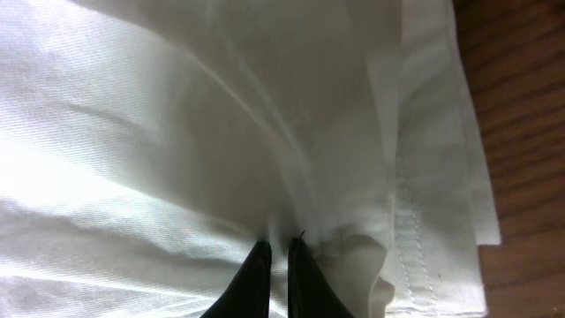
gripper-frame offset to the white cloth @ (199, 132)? 0.9 in to the left, then 1.7 in up, then 0.2 in forward
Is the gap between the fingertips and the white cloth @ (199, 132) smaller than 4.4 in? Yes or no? Yes
